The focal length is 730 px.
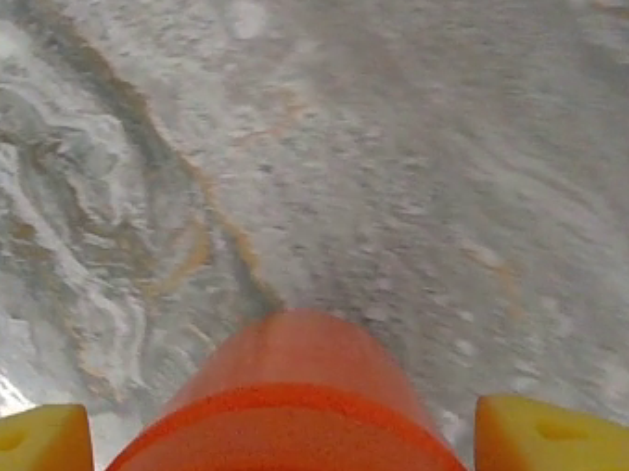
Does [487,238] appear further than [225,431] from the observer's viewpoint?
Yes

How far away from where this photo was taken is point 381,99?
183mm

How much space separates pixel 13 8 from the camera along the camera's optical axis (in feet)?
0.633

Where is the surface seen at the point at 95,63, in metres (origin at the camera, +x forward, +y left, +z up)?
(0.191, 0.060, 0.047)

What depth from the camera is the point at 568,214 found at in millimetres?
179

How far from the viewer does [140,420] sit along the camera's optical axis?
195 millimetres

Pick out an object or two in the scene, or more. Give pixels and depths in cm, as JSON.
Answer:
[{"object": "orange bottle", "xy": [284, 457], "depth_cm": 6.6}]

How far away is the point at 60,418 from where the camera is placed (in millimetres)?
85

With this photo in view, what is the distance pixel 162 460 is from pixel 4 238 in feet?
0.485

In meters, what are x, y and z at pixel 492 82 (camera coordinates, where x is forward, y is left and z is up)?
(0.179, -0.044, 0.038)

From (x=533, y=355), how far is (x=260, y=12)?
11.0 cm

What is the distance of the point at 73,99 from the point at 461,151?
104 mm

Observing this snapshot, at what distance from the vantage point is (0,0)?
0.634 ft

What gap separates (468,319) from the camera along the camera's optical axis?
0.183 meters

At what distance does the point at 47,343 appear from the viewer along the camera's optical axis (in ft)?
0.646

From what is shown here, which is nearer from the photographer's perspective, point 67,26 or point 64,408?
point 64,408

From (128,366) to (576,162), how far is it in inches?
4.93

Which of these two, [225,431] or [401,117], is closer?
[225,431]
